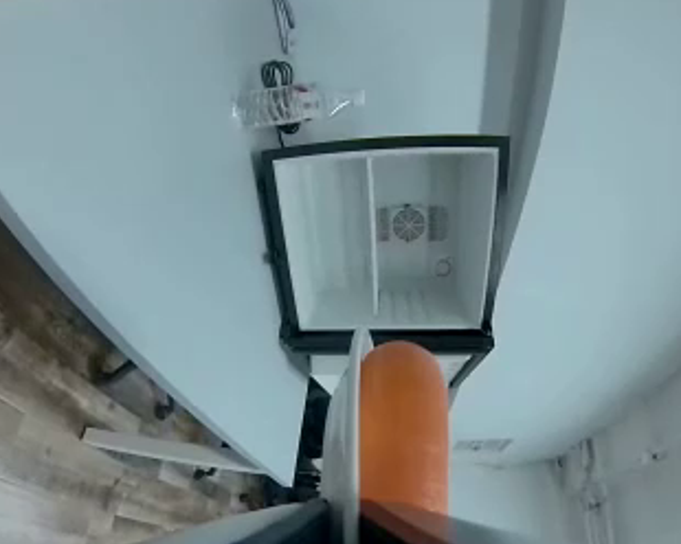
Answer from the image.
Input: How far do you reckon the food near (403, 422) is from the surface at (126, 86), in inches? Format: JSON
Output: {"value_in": 15.5}
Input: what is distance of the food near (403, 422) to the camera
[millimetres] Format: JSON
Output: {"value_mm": 118}
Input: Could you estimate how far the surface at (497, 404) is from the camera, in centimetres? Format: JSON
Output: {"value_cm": 224.5}
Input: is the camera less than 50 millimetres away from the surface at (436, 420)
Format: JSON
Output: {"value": false}
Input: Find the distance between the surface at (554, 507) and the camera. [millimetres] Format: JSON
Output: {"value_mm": 2872}
